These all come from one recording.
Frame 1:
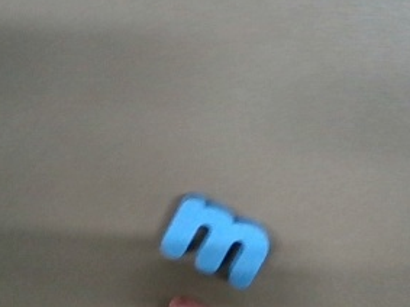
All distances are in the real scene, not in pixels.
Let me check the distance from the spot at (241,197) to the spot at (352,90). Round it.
I get 2in.
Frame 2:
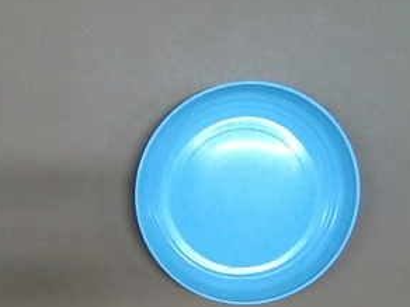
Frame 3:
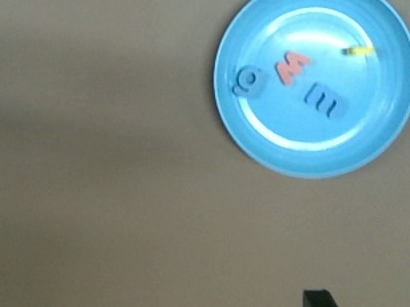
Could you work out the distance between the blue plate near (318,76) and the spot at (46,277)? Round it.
Straight line: 15in.
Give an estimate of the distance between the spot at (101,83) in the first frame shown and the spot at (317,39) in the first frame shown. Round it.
About 3in.
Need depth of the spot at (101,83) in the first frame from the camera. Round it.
I'd say 8in.
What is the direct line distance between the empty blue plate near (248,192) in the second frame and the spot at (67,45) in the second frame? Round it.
Just about 8in.
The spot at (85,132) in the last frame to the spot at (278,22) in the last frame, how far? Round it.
My estimate is 9in.
